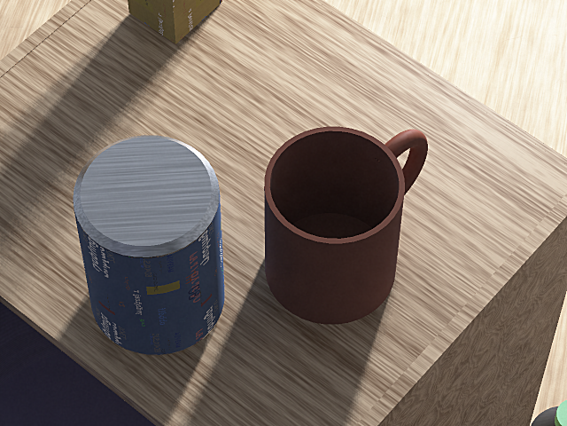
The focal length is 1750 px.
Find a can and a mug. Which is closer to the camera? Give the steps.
Can: at (151, 243), depth ~ 86.2 cm
Mug: at (337, 204), depth ~ 99.1 cm
Compare the depths: 86.2 < 99.1
Closer to the camera: can
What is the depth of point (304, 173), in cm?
95.8
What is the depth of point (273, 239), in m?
0.92
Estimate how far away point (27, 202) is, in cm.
100.7
